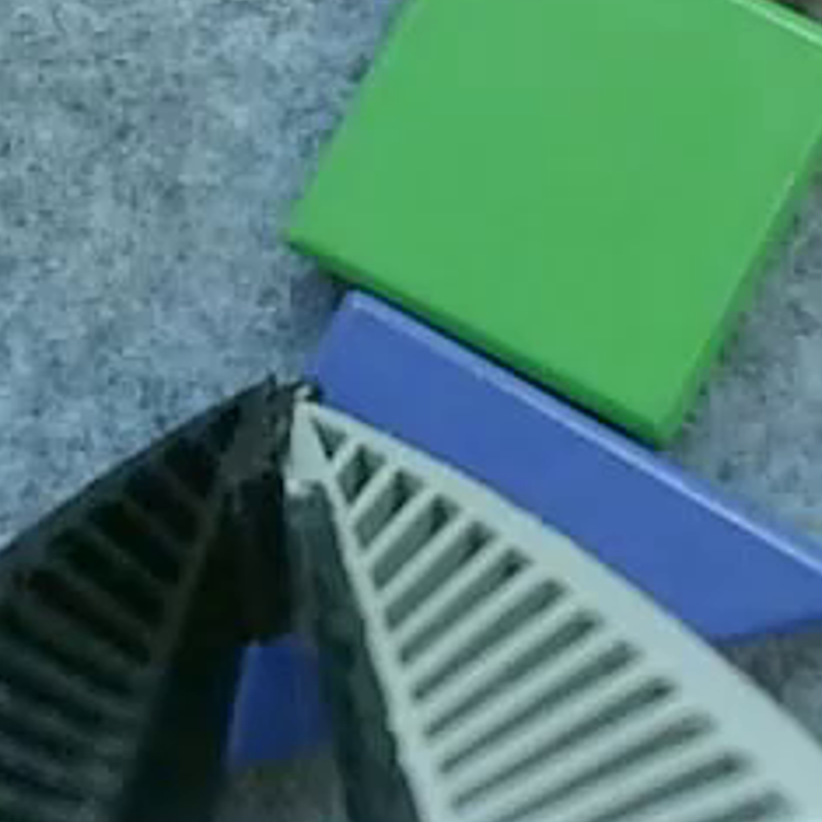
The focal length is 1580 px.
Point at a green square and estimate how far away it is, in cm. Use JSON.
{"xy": [571, 155], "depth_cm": 12.5}
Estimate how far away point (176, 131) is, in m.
0.139
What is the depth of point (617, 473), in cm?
12.2
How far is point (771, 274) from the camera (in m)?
0.132
